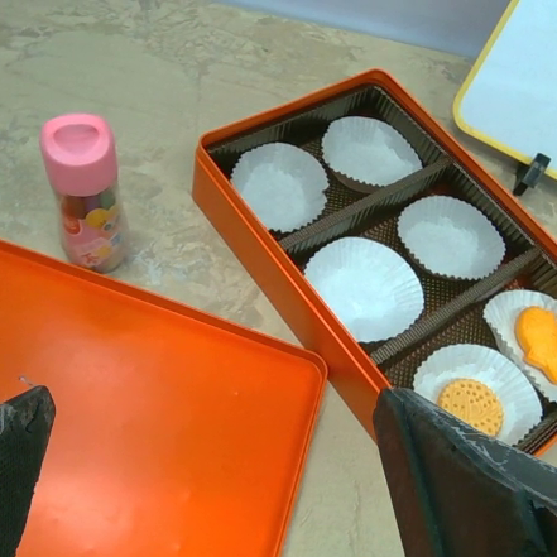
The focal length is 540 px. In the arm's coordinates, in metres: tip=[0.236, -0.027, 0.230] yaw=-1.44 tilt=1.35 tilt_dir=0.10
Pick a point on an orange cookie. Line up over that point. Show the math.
Orange cookie: pixel (467, 398)
Where the gripper would land: (193, 519)
Error right in the image ~ 0.193 m
Error up in the image ~ 0.085 m
Image right, in the arm's axes = (cos(yaw), sin(yaw)) = (cos(-1.44), sin(-1.44)) = (0.130, -0.991)
Image up, in the arm's axes = (-sin(yaw), cos(yaw)) = (0.991, 0.130)
Move = error right * image right + error up * image up = 0.193 * (0.130, -0.991) + 0.085 * (0.991, 0.130) = (0.109, -0.180) m
New position = tip + move = (0.236, -0.027) + (0.109, -0.180) = (0.345, -0.207) m
Length of the move = sqrt(0.109**2 + (-0.180)**2) = 0.210 m
Lined up already (within 0.02 m)? 0.210 >= 0.02, so no
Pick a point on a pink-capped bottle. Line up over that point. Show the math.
Pink-capped bottle: pixel (77, 144)
Where the gripper would land: (193, 519)
Error right in the image ~ -0.082 m
Error up in the image ~ 0.182 m
Image right, in the arm's axes = (cos(yaw), sin(yaw)) = (cos(-1.44), sin(-1.44)) = (0.130, -0.991)
Image up, in the arm's axes = (-sin(yaw), cos(yaw)) = (0.991, 0.130)
Move = error right * image right + error up * image up = -0.082 * (0.130, -0.991) + 0.182 * (0.991, 0.130) = (0.170, 0.105) m
New position = tip + move = (0.236, -0.027) + (0.170, 0.105) = (0.406, 0.078) m
Length of the move = sqrt(0.170**2 + 0.105**2) = 0.200 m
Lined up already (within 0.02 m)? 0.200 >= 0.02, so no
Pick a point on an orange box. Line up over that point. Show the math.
Orange box: pixel (538, 268)
Where the gripper would land: (193, 519)
Error right in the image ~ 0.262 m
Error up in the image ~ 0.188 m
Image right, in the arm's axes = (cos(yaw), sin(yaw)) = (cos(-1.44), sin(-1.44)) = (0.130, -0.991)
Image up, in the arm's axes = (-sin(yaw), cos(yaw)) = (0.991, 0.130)
Move = error right * image right + error up * image up = 0.262 * (0.130, -0.991) + 0.188 * (0.991, 0.130) = (0.220, -0.235) m
New position = tip + move = (0.236, -0.027) + (0.220, -0.235) = (0.456, -0.262) m
Length of the move = sqrt(0.220**2 + (-0.235)**2) = 0.322 m
Lined up already (within 0.02 m)? 0.322 >= 0.02, so no
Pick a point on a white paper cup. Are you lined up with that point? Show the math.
White paper cup: pixel (359, 274)
Where the gripper would land: (193, 519)
Error right in the image ~ 0.120 m
Error up in the image ~ 0.183 m
Image right, in the arm's axes = (cos(yaw), sin(yaw)) = (cos(-1.44), sin(-1.44)) = (0.130, -0.991)
Image up, in the arm's axes = (-sin(yaw), cos(yaw)) = (0.991, 0.130)
Move = error right * image right + error up * image up = 0.120 * (0.130, -0.991) + 0.183 * (0.991, 0.130) = (0.197, -0.095) m
New position = tip + move = (0.236, -0.027) + (0.197, -0.095) = (0.433, -0.122) m
Length of the move = sqrt(0.197**2 + (-0.095)**2) = 0.219 m
Lined up (within 0.02 m)? 0.219 >= 0.02, so no
